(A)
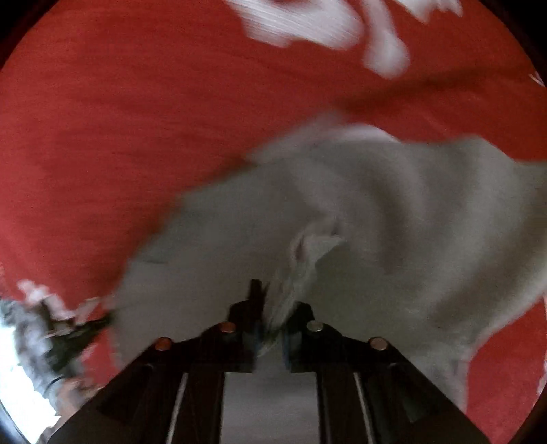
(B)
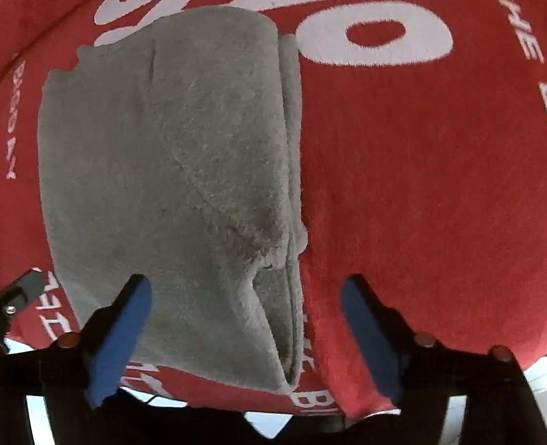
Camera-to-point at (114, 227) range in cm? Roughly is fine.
19 cm
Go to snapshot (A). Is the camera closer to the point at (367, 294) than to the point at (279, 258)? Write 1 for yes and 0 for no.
1
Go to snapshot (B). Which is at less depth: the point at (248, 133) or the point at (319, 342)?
The point at (248, 133)
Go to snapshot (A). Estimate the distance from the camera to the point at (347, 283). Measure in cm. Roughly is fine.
14 cm
